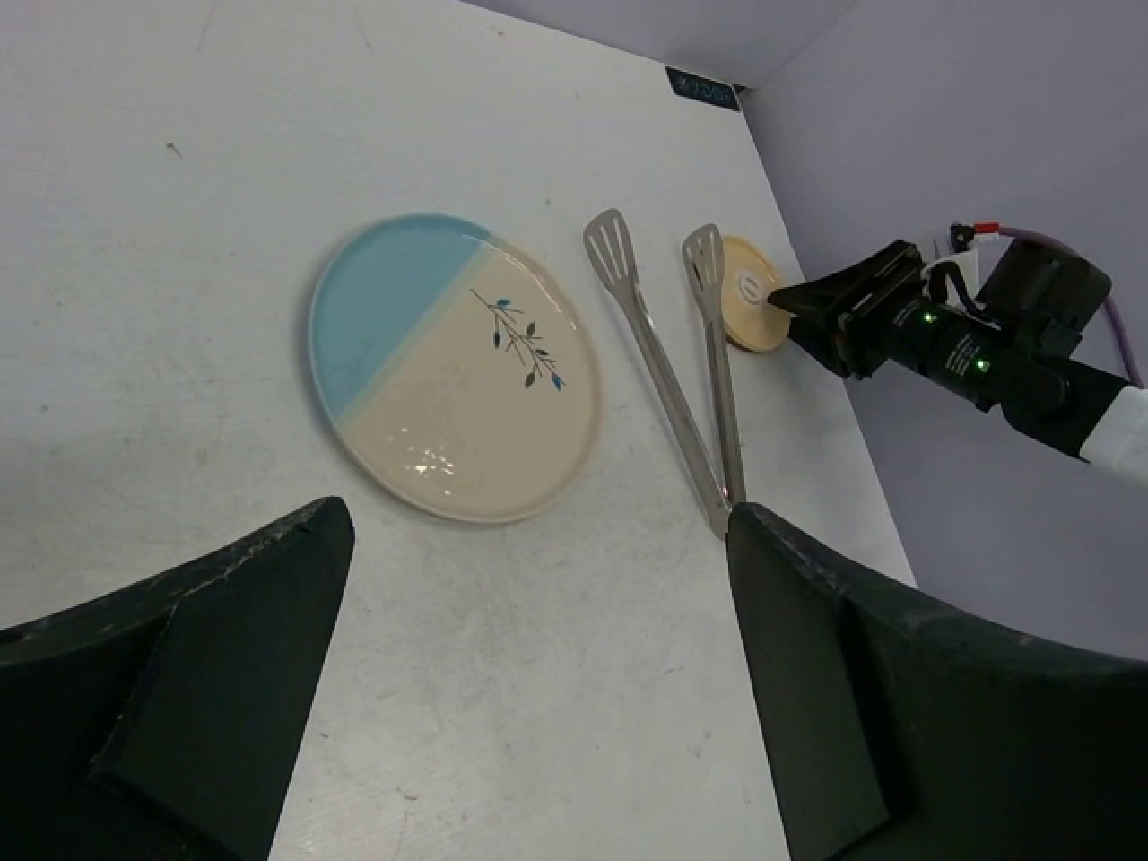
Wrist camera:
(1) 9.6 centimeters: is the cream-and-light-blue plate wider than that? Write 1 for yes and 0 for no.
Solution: 1
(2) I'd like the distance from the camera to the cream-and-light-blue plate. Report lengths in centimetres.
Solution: 44.2 centimeters
